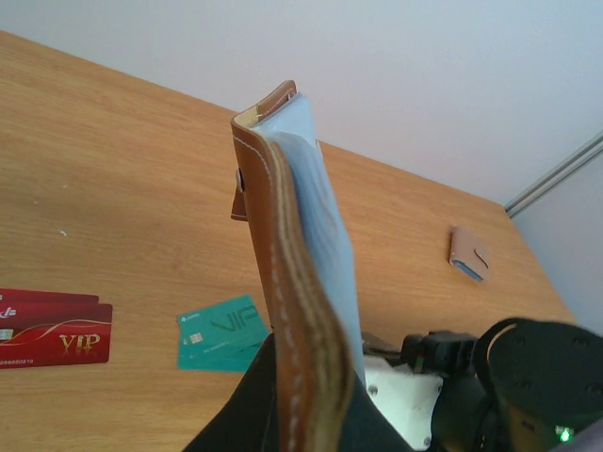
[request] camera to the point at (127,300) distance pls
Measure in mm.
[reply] About 343 millimeters
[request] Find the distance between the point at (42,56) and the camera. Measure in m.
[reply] About 0.488 meters
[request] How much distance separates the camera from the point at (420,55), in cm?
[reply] About 60.2 centimeters
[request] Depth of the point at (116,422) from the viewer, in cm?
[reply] About 28.2 centimeters
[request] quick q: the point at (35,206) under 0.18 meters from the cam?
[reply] No
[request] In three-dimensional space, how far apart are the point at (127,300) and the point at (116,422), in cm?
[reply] About 10.3 centimeters
